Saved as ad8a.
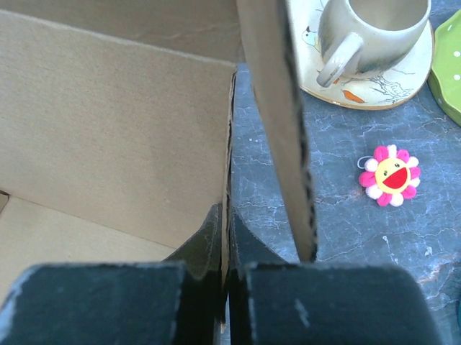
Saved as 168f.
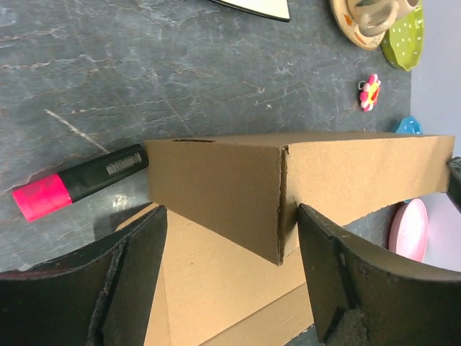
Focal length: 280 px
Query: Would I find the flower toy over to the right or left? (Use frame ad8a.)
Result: Right.
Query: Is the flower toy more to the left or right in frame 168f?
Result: Right.
